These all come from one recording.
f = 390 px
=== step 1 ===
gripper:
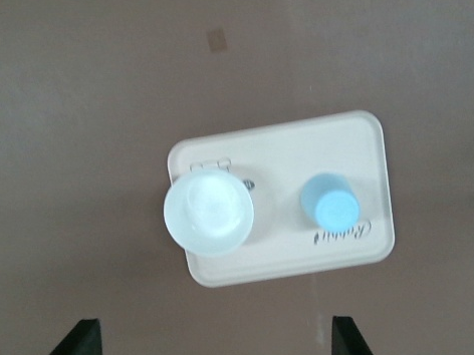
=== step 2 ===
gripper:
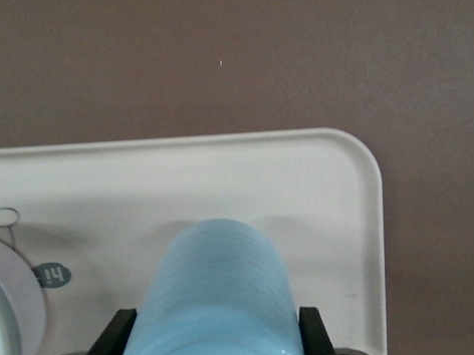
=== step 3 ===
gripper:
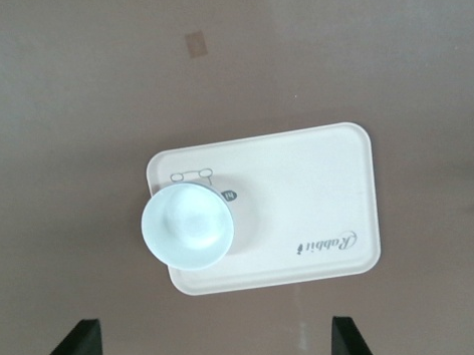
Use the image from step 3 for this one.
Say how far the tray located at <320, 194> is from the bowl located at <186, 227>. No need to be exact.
The direct distance between the tray located at <320, 194> and the bowl located at <186, 227> works out to 0.19 m.
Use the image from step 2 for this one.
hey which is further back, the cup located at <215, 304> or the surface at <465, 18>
Comparing the cup located at <215, 304> with the surface at <465, 18>, the object at greater depth is the surface at <465, 18>.
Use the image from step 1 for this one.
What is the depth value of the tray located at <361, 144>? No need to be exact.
From the lens, the tray located at <361, 144> is about 0.55 m away.
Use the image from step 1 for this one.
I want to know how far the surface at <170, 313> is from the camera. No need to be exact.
The estimated depth of the surface at <170, 313> from the camera is 0.61 m.
